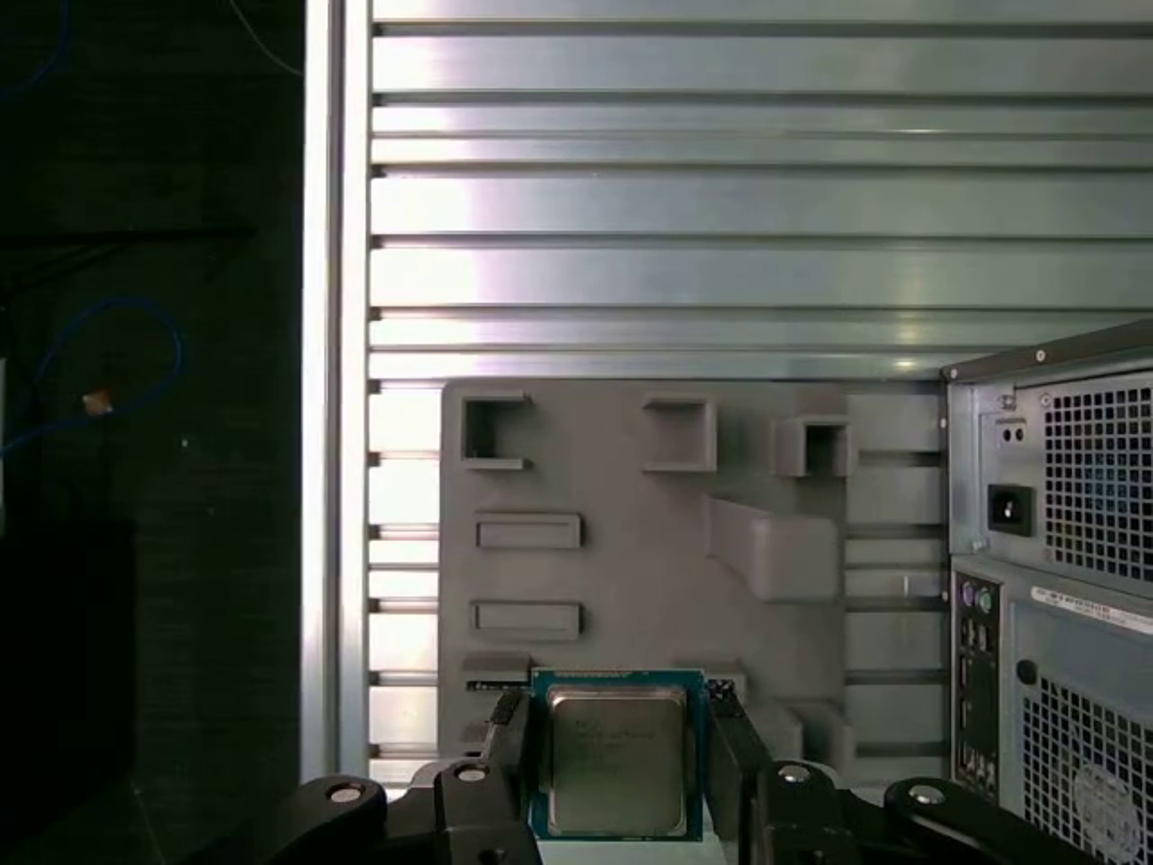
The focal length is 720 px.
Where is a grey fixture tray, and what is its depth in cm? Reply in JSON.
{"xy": [721, 541], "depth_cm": 34.7}
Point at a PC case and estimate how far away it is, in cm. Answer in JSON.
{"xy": [1065, 579], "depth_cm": 30.2}
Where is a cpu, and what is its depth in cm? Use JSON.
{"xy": [615, 761], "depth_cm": 14.8}
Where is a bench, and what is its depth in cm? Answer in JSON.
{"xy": [721, 215], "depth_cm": 39.2}
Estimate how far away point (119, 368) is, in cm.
123.5
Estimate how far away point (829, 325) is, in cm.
39.2
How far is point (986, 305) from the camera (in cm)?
39.2
